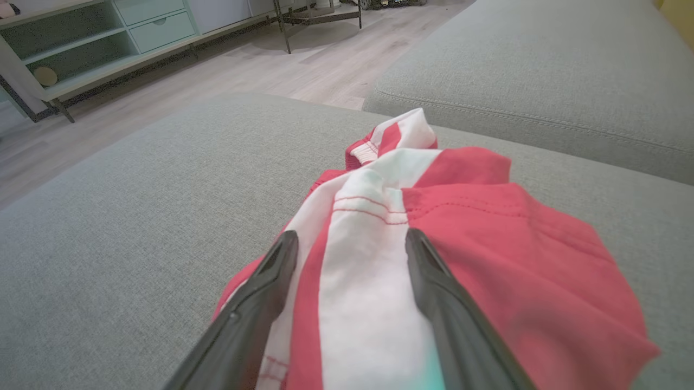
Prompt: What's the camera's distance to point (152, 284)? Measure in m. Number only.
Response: 0.180

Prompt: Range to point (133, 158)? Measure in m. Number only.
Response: 0.316

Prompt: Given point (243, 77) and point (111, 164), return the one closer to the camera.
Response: point (111, 164)

